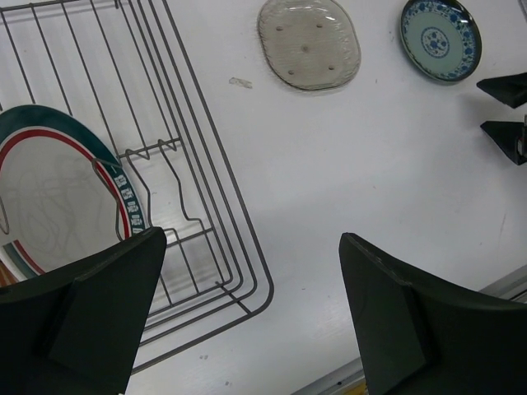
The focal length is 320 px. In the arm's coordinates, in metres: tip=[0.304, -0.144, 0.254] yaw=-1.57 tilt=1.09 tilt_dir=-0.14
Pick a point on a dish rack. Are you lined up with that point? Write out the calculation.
Dish rack: at (104, 62)
Where the gripper would land if lowered straight down: (205, 251)
Error right in the image ≈ -0.128 m
Error up in the image ≈ 0.221 m
Image right, in the arm's axes = (cos(yaw), sin(yaw)) = (cos(-1.57), sin(-1.57)) = (0.001, -1.000)
Image up, in the arm's axes = (-sin(yaw), cos(yaw)) = (1.000, 0.001)
Move = error right · image right + error up · image up = -0.128 · (0.001, -1.000) + 0.221 · (1.000, 0.001) = (0.221, 0.128) m
Goal = tip + move = (0.304, -0.144) + (0.221, 0.128) = (0.525, -0.016) m
Distance to move = √(0.221² + 0.128²) = 0.255 m
Lined up (within 0.02 m)? 0.255 ≥ 0.02, so no
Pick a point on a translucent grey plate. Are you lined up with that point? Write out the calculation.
Translucent grey plate: at (310, 43)
Where the gripper would land if lowered straight down: (205, 251)
Error right in the image ≈ 0.133 m
Error up in the image ≈ 0.293 m
Image right, in the arm's axes = (cos(yaw), sin(yaw)) = (cos(-1.57), sin(-1.57)) = (0.001, -1.000)
Image up, in the arm's axes = (-sin(yaw), cos(yaw)) = (1.000, 0.001)
Move = error right · image right + error up · image up = 0.133 · (0.001, -1.000) + 0.293 · (1.000, 0.001) = (0.293, -0.133) m
Goal = tip + move = (0.304, -0.144) + (0.293, -0.133) = (0.597, -0.277) m
Distance to move = √(0.293² + (-0.133)²) = 0.322 m
Lined up (within 0.02 m)? 0.322 ≥ 0.02, so no
